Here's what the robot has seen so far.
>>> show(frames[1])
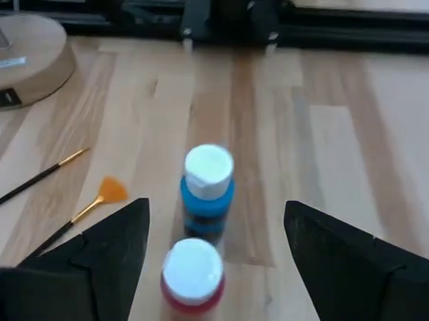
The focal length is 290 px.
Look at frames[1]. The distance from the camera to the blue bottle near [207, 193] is 164mm.
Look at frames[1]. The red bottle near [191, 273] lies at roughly 126mm from the camera.
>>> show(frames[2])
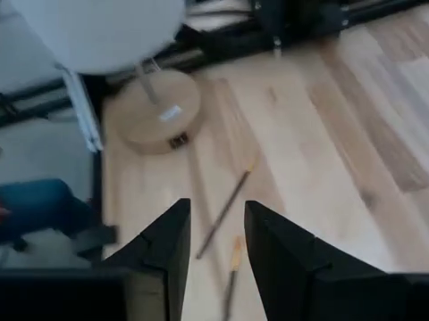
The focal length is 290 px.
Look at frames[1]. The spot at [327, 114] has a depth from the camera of 329mm.
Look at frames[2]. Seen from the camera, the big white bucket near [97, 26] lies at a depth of 250mm.
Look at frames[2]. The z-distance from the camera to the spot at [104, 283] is 34mm.
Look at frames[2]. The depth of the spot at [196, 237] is 356mm.
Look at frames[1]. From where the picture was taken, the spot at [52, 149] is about 278mm away.
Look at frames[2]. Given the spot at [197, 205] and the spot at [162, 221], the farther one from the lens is the spot at [197, 205].
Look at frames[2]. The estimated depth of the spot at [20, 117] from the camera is 499mm.
